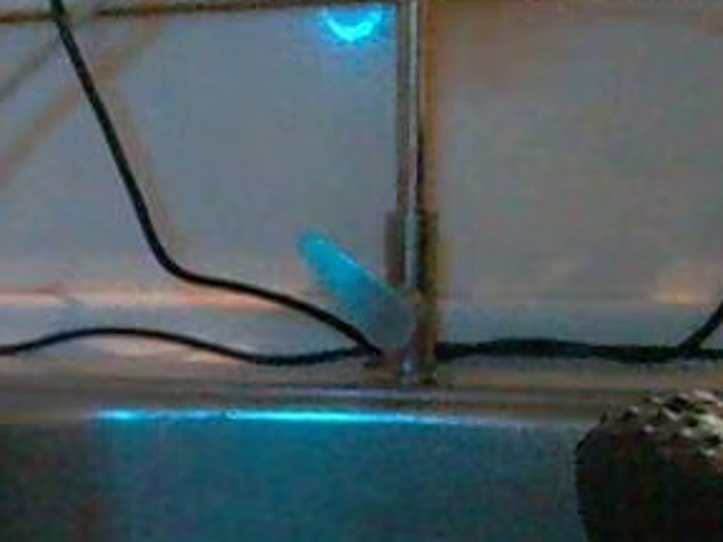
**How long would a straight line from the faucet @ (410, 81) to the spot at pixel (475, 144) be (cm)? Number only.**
6

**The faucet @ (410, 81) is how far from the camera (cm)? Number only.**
50

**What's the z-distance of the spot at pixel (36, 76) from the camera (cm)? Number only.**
56

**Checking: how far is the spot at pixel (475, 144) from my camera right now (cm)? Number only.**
55

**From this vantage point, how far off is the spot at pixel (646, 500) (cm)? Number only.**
9

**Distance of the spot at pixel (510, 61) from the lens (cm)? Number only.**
54

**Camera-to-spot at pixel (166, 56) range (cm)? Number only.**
55

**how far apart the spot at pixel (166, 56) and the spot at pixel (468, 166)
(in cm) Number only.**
17

